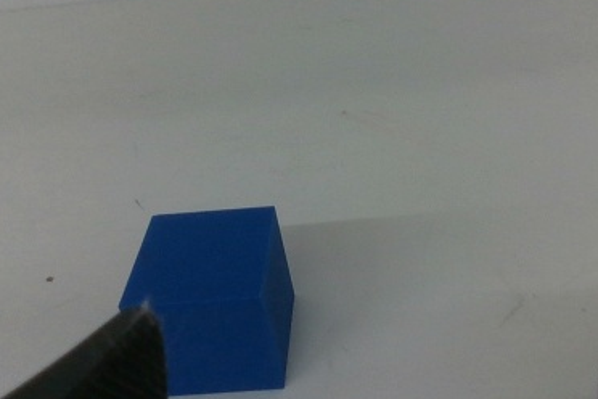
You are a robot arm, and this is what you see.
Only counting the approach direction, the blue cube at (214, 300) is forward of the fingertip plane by 11.6 centimeters.
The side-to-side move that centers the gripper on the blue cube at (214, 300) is 5.1 centimeters left.
